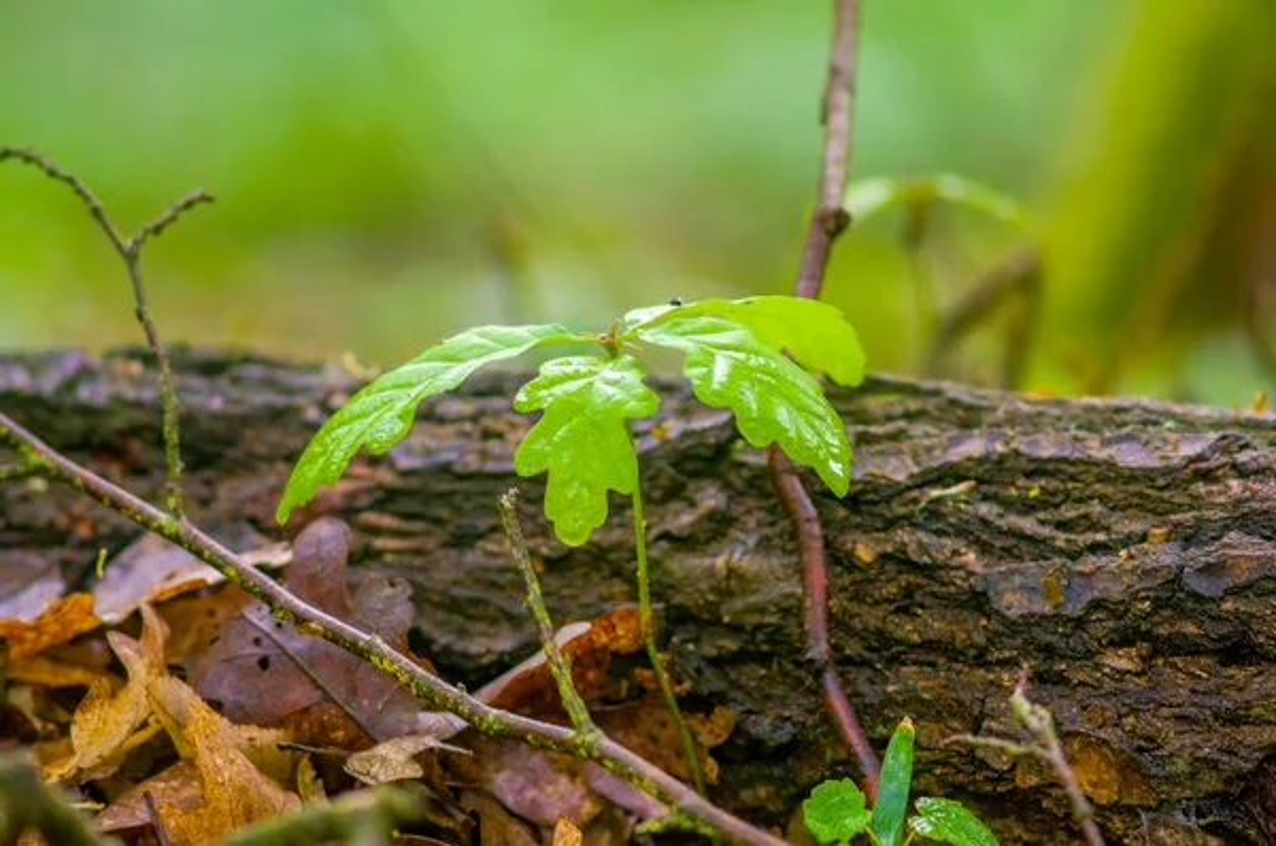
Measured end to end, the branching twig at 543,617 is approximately 5.2 cm.
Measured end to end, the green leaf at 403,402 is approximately 7.4 cm.
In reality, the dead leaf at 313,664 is 5.1 cm wide.
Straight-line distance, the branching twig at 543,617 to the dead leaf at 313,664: 8.7 cm.
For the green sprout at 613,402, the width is 11.9 cm.
